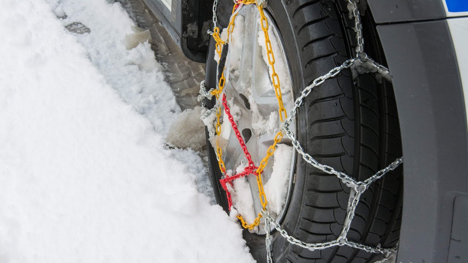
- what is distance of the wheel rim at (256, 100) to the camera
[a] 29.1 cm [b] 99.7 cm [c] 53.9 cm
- [b]
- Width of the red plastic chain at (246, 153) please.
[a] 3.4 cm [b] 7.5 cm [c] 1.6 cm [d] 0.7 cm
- [b]
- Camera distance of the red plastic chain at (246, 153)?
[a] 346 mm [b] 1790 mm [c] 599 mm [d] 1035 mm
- [d]
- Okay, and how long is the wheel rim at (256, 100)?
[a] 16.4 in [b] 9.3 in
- [a]
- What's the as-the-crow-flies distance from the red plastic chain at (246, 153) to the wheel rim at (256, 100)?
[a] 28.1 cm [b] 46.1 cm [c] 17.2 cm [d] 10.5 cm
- [d]
